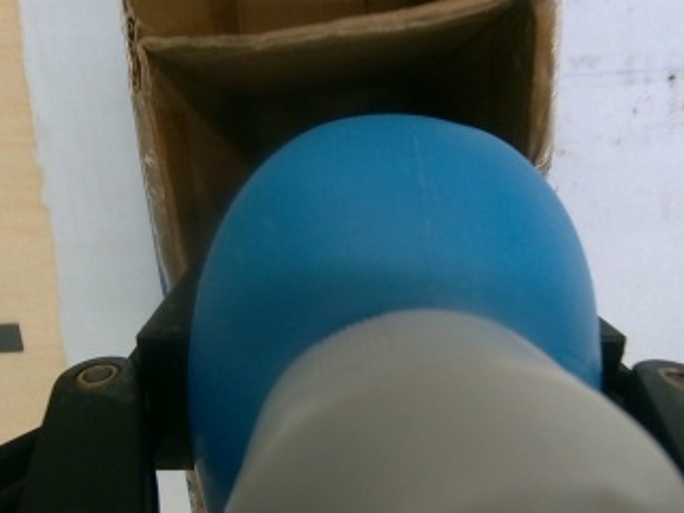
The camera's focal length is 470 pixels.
Measured point to point, the surface at column 640, row 56 and the surface at column 351, row 413 are 11.8 inches apart.
Measured point to point, the surface at column 60, row 477 and the surface at column 396, row 45 are 5.1 inches apart.
Measured point to point, the surface at column 674, row 24 and the surface at column 514, row 285 are 10.8 inches apart.
In this photo, of the surface at column 351, row 413 and the surface at column 674, row 24, the more distant one is the surface at column 674, row 24.
From the camera, the surface at column 514, row 285 is more distant than the surface at column 60, row 477 by 0.9 inches.
Of the surface at column 308, row 88 and the surface at column 396, row 45, the more distant from the viewpoint is the surface at column 308, row 88.
From the lens, the surface at column 640, row 56 is about 10.6 inches away.
